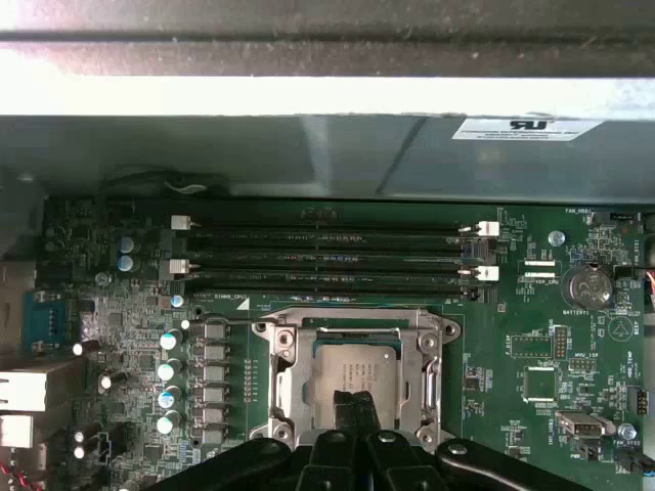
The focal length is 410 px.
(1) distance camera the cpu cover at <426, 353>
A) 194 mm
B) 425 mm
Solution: A
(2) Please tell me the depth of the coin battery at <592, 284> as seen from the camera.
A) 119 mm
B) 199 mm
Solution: B
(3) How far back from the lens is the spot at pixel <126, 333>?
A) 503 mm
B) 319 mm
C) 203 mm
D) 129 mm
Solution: C
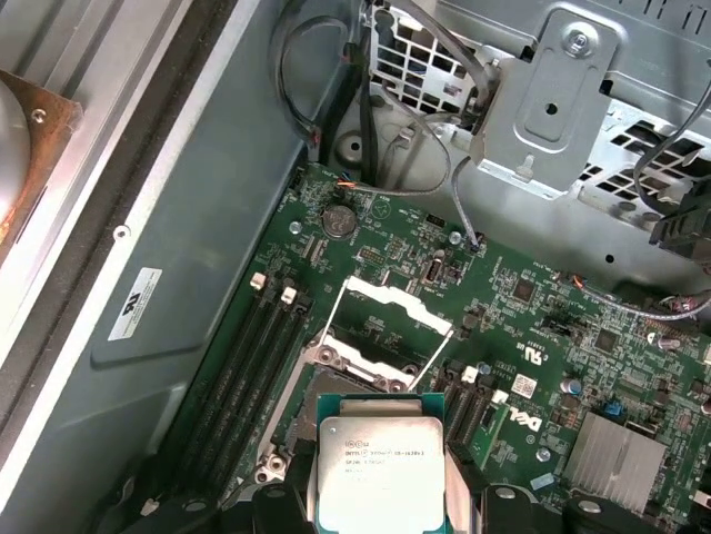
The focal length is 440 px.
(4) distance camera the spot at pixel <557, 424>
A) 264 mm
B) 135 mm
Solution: A
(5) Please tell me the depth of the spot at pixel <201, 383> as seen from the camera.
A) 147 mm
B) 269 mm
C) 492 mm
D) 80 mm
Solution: B
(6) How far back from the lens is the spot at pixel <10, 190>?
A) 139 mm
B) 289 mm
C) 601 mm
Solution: B
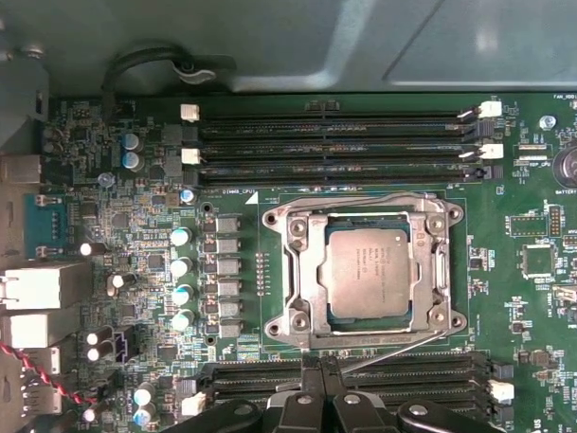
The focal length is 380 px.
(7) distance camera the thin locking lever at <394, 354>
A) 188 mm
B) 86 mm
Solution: A
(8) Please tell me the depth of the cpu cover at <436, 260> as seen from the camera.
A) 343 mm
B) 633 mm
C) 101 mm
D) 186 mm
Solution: D
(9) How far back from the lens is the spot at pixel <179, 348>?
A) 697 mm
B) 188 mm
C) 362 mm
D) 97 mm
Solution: B
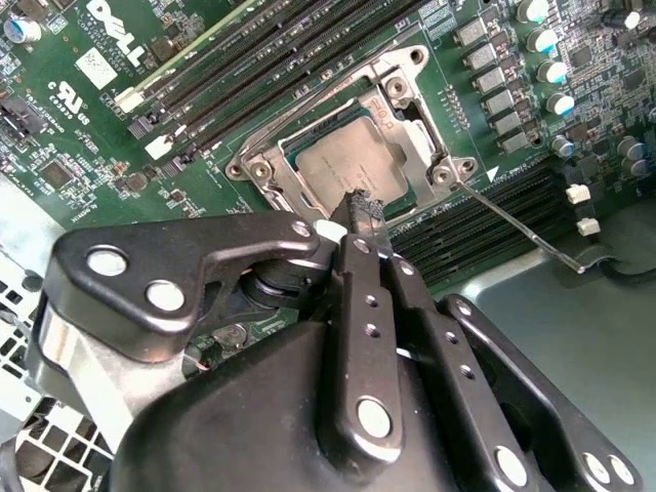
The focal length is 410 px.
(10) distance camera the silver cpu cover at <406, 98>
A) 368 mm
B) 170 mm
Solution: B
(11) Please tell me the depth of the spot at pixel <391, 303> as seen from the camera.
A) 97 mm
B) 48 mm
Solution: A
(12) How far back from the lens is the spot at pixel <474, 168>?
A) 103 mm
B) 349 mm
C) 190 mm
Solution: C
